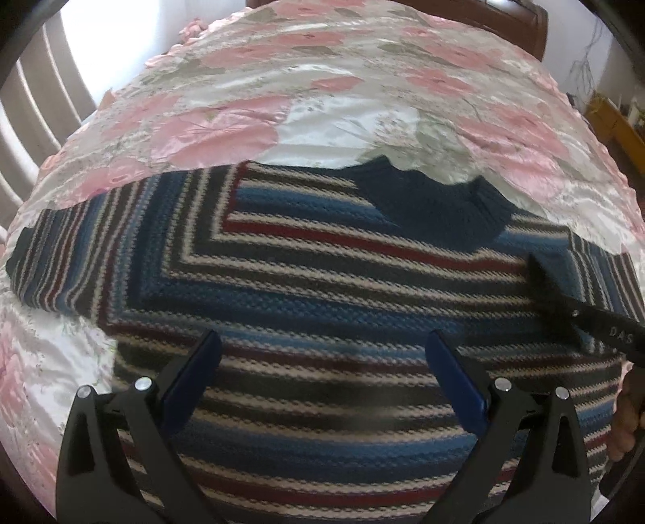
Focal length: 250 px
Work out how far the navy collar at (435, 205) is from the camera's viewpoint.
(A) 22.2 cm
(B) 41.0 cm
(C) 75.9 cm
(A)
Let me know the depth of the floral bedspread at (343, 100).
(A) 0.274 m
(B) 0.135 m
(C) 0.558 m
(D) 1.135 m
(A)
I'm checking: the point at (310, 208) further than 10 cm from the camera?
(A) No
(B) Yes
(B)
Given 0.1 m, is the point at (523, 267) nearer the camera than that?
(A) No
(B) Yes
(A)
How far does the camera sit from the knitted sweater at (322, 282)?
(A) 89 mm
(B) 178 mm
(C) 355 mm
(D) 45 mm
(B)
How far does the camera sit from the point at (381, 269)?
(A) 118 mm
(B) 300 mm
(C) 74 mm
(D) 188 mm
(D)
